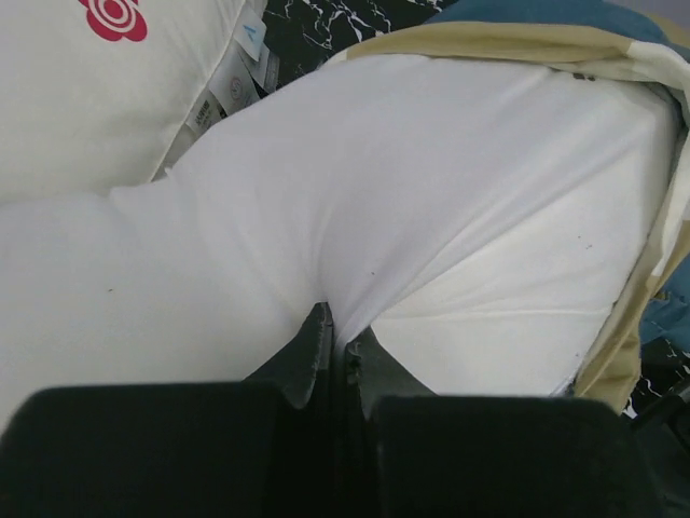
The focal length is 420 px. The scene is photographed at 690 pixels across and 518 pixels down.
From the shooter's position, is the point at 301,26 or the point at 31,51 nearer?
the point at 31,51

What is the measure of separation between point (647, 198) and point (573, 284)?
7.2 cm

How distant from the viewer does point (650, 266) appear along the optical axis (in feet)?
0.696

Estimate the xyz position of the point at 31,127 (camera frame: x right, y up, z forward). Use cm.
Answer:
(-18.2, 7.8, 24.1)

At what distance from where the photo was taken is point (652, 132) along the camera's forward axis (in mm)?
224

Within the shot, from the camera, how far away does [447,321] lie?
0.176 m

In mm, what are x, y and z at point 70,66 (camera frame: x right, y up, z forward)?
(-172, 122, 259)

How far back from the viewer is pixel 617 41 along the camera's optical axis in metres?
0.220

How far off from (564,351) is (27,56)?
1.109 feet

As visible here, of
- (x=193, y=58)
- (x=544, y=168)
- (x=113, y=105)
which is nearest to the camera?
(x=544, y=168)

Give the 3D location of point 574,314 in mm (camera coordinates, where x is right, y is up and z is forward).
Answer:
(110, -25, 203)

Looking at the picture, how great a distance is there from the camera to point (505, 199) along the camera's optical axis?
0.190m

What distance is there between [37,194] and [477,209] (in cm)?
24.3

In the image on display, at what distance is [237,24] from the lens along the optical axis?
1.200 feet

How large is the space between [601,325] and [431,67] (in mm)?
168

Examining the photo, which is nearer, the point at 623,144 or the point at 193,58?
the point at 623,144

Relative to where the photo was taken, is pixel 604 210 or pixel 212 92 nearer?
pixel 604 210

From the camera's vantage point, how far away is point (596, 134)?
0.705 ft

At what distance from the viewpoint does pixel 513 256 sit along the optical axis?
0.188m

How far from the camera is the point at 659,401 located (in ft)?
1.338

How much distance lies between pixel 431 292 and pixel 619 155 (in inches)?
5.29

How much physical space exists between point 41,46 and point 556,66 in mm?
303

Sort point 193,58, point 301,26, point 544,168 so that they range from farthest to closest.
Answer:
point 301,26 → point 193,58 → point 544,168
